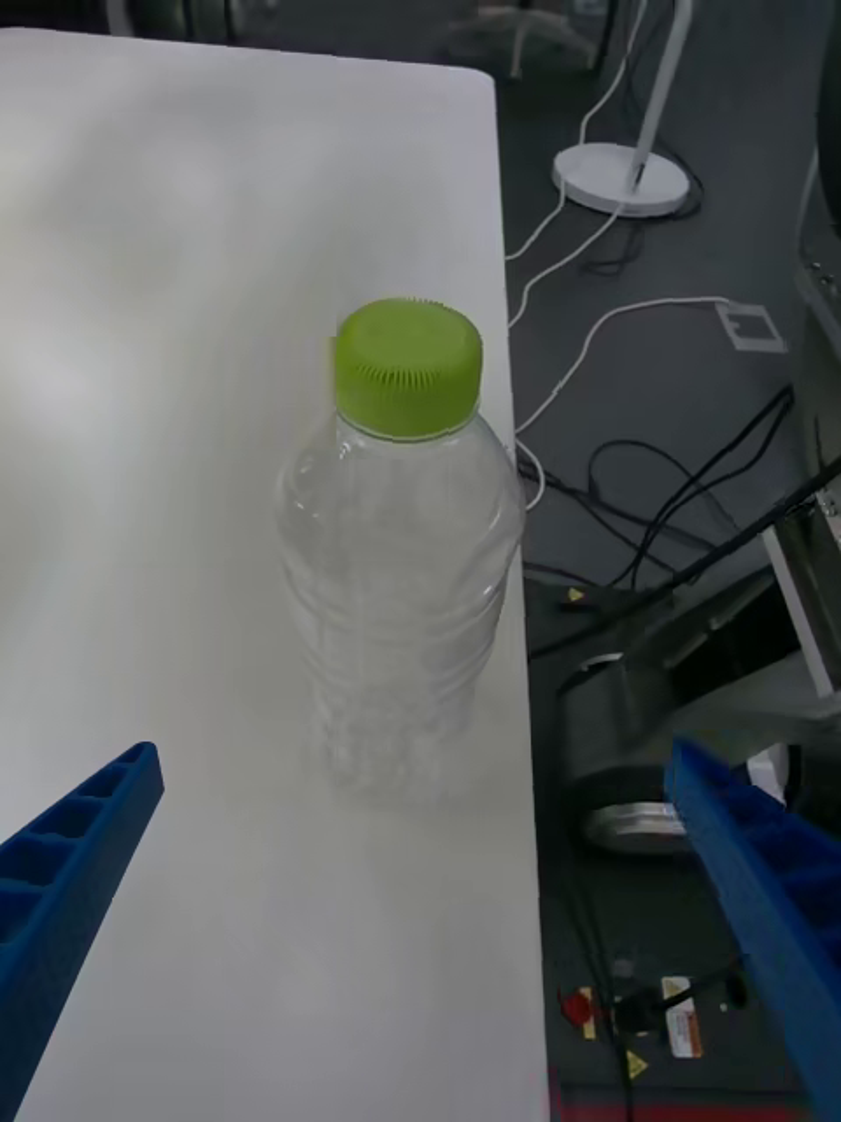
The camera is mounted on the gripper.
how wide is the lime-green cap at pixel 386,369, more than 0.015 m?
Yes

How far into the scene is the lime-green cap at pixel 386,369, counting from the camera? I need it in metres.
About 0.133 m

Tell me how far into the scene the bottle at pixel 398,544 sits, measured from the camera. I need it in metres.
About 0.158 m

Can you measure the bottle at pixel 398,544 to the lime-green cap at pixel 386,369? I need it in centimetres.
About 4.1 cm

